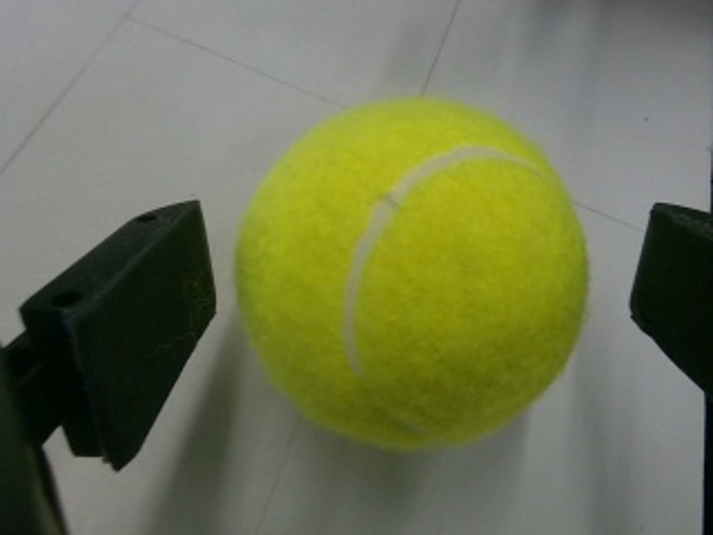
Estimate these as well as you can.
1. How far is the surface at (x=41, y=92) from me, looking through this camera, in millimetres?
The camera is 138 millimetres from the surface at (x=41, y=92).
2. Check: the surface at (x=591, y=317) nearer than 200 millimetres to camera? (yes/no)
yes
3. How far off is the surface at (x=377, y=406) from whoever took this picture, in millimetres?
Looks like 73 millimetres.
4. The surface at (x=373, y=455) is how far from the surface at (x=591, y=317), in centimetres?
Roughly 7.6 centimetres.
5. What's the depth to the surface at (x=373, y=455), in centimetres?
About 11.6 centimetres from the camera.
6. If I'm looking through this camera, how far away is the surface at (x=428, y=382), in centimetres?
7.0 centimetres from the camera.
